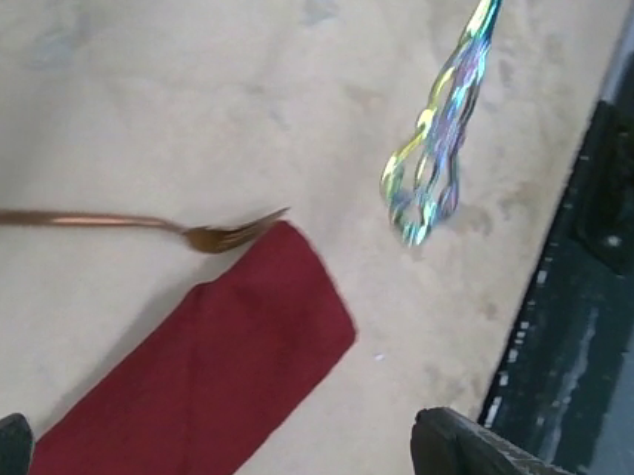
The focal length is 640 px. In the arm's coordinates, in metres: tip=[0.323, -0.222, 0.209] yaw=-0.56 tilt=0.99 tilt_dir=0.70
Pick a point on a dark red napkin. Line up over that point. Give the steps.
Dark red napkin: pixel (178, 415)
Going straight down, the gripper lands at: (88, 398)
Offset right in the picture ≈ 0.043 m
Offset up in the picture ≈ -0.008 m
Picture right, in the arm's axes = (cos(yaw), sin(yaw)) = (cos(-0.56), sin(-0.56)) = (0.847, -0.531)
Picture up, in the arm's axes = (-sin(yaw), cos(yaw)) = (0.531, 0.847)
Move = offset right * picture right + offset up * picture up = 0.043 * (0.847, -0.531) + (-0.008) * (0.531, 0.847) = (0.032, -0.030) m
New position = tip + move = (0.323, -0.222) + (0.032, -0.030) = (0.355, -0.252) m
Distance to move = sqrt(0.032^2 + (-0.030)^2) = 0.044 m
Lined up before the move (within 0.02 m)? 0.044 >= 0.02, so no
